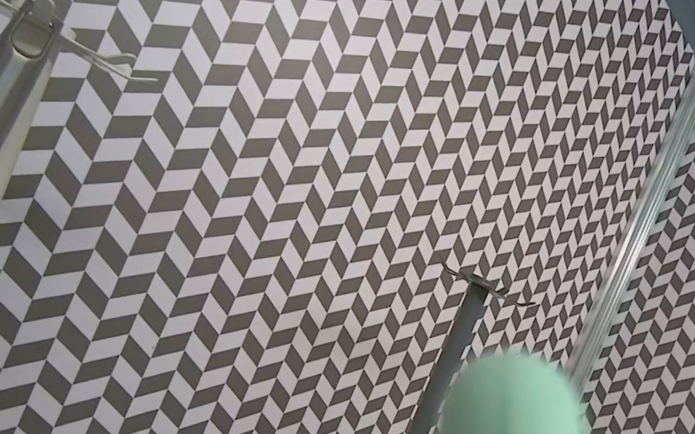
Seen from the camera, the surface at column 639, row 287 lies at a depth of 76.8 centimeters.
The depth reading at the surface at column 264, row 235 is 57.0 centimeters.
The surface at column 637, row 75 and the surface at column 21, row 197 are 80.4 centimeters apart.
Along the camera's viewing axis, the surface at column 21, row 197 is 49.0 centimeters out.
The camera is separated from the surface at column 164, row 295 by 53.7 centimeters.
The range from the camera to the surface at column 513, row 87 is 68.1 centimeters.
